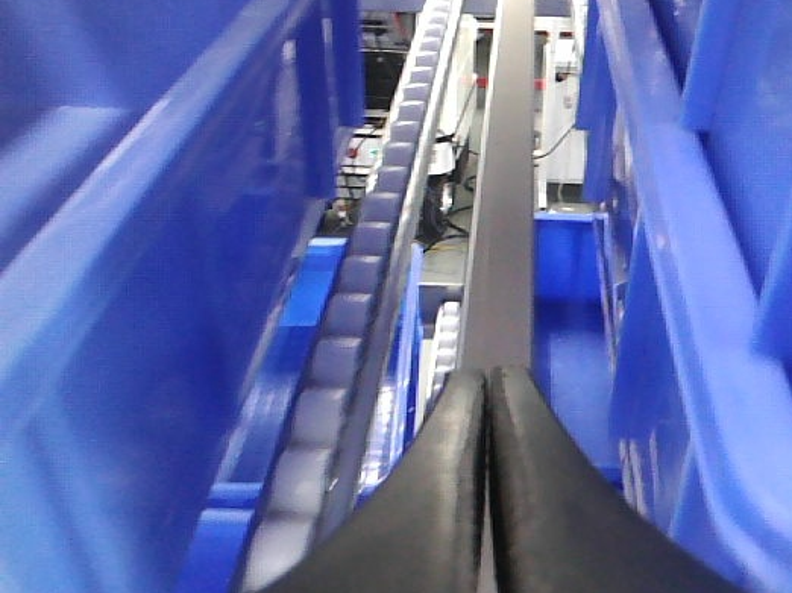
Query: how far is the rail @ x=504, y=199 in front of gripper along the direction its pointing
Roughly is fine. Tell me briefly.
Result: Looks like 38 cm.
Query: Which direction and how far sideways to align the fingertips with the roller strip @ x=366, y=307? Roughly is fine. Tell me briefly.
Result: 6 cm to the left, approximately.
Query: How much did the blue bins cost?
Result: Can't tell from the photo.
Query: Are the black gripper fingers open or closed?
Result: The black gripper fingers are closed, with their tips together.
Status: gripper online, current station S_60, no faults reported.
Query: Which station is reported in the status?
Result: The reported station is S_60.
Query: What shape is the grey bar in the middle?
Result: It is long, straight and flat.
